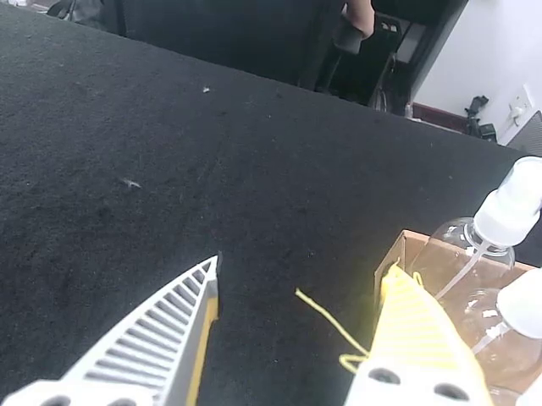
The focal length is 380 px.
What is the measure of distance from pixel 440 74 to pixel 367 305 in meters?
1.952

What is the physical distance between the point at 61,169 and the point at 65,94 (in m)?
0.095

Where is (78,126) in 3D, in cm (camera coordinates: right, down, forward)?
(-15.4, -6.0, 32.7)

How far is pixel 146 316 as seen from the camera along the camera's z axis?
0.084m

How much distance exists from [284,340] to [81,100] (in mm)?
272

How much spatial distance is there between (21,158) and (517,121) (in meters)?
1.833

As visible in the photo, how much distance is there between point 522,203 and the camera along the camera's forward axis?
6.65 inches

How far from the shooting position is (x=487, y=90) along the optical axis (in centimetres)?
180.8

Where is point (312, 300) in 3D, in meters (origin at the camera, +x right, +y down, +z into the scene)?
(0.034, 0.069, 0.260)

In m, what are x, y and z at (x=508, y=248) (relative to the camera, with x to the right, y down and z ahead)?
(0.121, 0.025, 0.189)

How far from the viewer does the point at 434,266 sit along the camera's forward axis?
0.215 m

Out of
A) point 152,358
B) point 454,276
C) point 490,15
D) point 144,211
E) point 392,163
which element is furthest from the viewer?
point 490,15

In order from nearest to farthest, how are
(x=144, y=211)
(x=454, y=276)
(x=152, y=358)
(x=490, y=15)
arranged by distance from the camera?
(x=152, y=358)
(x=454, y=276)
(x=144, y=211)
(x=490, y=15)

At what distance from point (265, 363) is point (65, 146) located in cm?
22.6

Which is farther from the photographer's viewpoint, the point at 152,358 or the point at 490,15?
the point at 490,15

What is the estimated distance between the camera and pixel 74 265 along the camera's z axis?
0.811ft

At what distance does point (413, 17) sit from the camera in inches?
70.10

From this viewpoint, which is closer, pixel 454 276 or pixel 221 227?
pixel 454 276

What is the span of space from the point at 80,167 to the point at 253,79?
0.206 meters

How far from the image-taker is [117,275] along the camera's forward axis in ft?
0.813

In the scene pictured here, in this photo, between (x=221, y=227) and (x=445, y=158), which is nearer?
(x=221, y=227)

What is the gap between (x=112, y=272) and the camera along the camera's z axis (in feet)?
0.816

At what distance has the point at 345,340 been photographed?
0.247 meters
